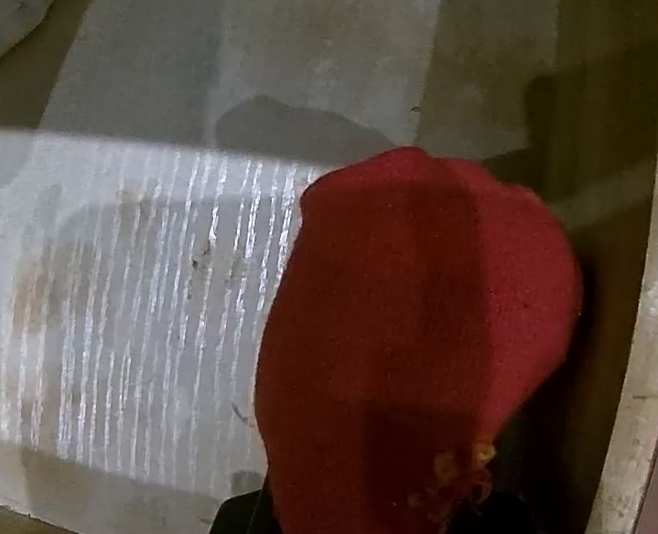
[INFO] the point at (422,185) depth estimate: 94 mm.
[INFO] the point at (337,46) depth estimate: 161 mm.
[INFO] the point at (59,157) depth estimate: 163 mm.
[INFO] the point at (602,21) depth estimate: 125 mm.
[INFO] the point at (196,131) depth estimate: 163 mm.
